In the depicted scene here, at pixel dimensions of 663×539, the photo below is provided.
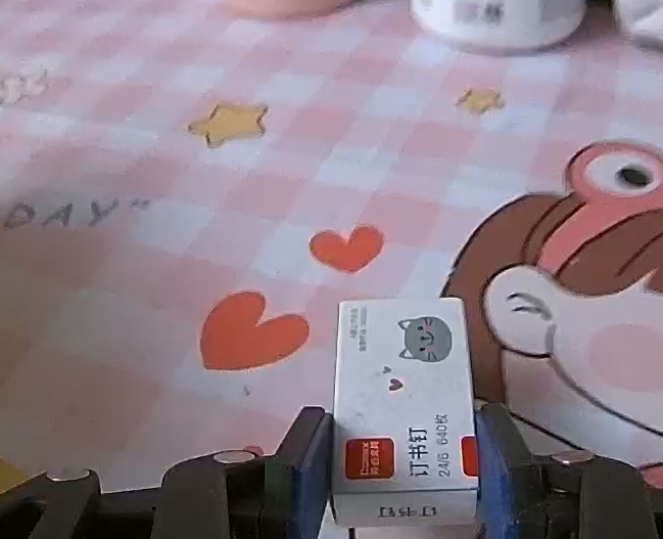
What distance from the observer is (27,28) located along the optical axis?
44.2 cm

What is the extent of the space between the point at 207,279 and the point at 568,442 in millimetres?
127

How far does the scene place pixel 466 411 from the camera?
149 millimetres

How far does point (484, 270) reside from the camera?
0.244m

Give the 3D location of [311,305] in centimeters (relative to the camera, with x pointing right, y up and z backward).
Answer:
(-0.6, -1.1, -23.9)

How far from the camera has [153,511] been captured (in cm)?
9.6

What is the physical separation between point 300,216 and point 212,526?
19.3cm

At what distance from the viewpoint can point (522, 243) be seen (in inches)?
9.89

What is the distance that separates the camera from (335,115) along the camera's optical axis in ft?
1.057

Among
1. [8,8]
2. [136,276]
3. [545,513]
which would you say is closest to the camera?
[545,513]

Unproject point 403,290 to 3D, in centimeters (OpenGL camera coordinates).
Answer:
(2.2, -0.7, -23.9)

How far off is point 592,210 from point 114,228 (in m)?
0.175

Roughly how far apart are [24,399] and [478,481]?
0.148 meters

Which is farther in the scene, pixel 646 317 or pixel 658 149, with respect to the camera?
pixel 658 149

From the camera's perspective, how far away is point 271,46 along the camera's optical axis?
0.379 meters

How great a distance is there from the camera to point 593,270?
0.779 ft

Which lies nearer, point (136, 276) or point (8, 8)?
point (136, 276)

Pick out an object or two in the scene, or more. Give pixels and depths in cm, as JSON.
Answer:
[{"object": "small white staple box", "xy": [403, 411], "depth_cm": 15.0}, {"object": "pink checked mat", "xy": [162, 189], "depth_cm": 29.3}]
